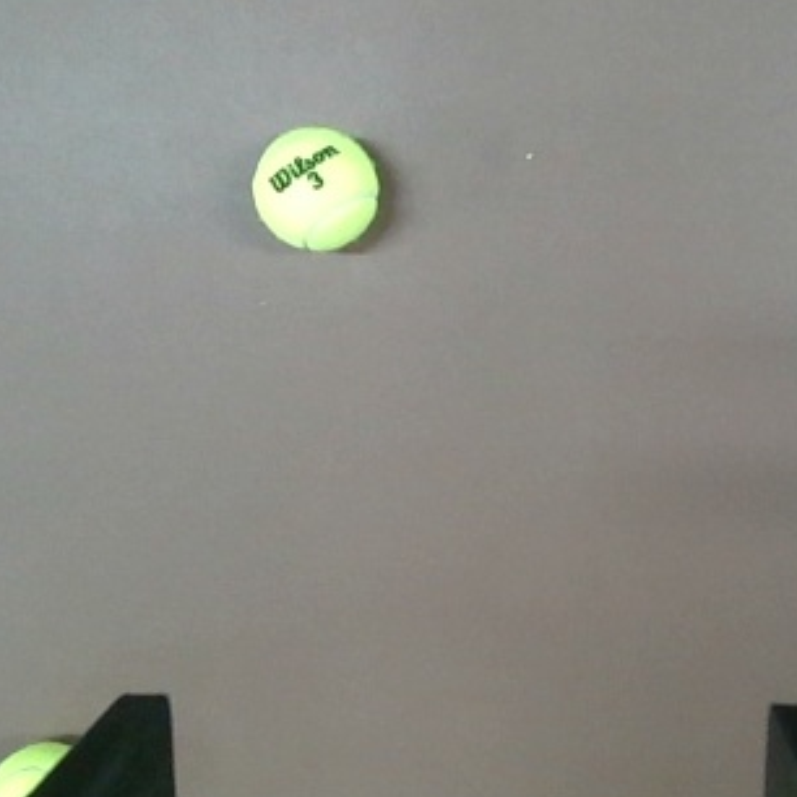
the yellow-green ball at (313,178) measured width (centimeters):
6.8
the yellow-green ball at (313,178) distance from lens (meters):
0.547
